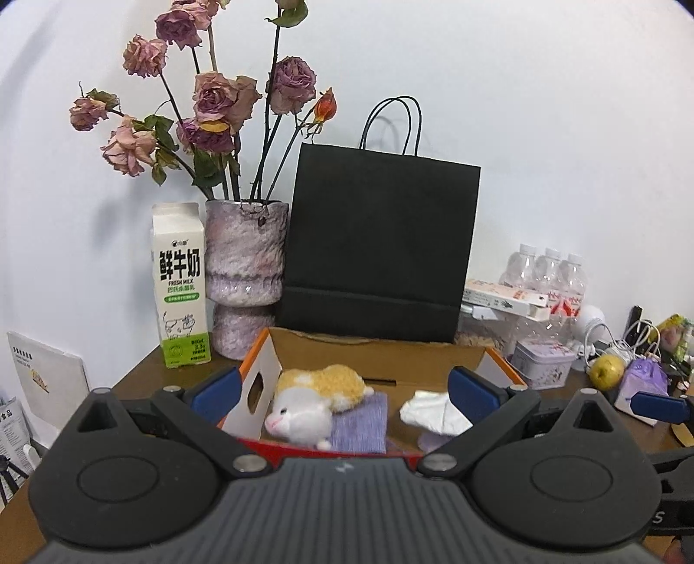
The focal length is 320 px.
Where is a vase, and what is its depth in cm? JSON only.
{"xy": [244, 235], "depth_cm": 41.4}
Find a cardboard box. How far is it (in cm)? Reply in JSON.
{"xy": [398, 368], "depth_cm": 45.4}
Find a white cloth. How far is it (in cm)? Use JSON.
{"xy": [432, 412], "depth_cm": 30.3}
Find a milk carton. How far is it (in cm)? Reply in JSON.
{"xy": [177, 226], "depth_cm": 38.9}
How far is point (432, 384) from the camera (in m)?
0.460
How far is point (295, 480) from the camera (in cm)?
5.4
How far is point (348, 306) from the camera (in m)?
0.451
